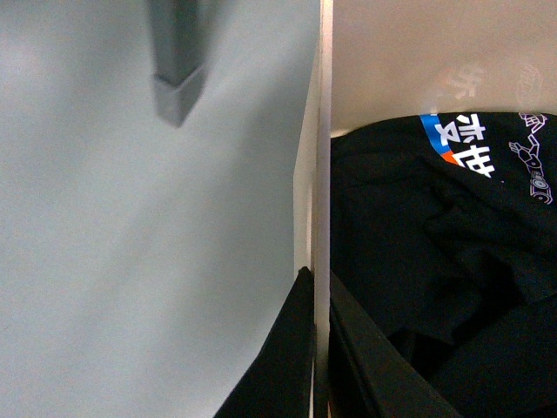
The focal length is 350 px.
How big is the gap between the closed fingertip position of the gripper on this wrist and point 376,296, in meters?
0.177

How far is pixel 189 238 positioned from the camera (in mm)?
310

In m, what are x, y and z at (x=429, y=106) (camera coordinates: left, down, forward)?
(-0.117, -0.083, 0.267)

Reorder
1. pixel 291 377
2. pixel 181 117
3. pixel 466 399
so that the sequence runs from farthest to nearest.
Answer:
pixel 181 117
pixel 466 399
pixel 291 377

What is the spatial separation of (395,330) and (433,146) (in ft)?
0.485

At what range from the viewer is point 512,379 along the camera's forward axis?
0.779ft

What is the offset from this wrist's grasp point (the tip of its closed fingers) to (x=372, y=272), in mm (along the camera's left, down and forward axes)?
(-61, 26, 163)

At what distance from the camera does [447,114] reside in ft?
0.912

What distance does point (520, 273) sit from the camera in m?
0.250

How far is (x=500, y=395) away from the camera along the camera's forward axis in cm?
23.6

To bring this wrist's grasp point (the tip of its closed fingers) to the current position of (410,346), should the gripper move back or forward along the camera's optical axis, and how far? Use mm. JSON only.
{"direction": "forward", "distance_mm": 147}

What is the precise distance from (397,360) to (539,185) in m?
0.278

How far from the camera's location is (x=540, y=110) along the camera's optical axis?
27.9 cm

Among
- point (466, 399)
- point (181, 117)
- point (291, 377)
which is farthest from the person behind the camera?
point (181, 117)

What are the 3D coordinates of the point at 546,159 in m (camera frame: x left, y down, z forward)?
(-0.208, -0.042, 0.266)

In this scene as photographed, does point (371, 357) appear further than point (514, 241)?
No

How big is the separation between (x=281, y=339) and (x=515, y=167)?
0.931 ft

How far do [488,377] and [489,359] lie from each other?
0.012 metres

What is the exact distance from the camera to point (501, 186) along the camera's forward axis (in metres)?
0.269

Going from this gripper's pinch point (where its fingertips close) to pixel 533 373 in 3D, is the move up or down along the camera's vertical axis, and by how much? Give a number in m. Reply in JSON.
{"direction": "down", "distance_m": 0.092}

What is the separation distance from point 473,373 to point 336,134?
205 millimetres

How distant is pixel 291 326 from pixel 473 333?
23.4 cm

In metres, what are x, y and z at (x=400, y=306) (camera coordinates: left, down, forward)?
(-0.092, 0.069, 0.259)

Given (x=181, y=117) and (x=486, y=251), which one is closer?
(x=486, y=251)

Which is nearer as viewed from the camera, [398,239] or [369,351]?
[369,351]

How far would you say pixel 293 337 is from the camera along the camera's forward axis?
69mm

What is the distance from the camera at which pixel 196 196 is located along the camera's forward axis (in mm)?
317
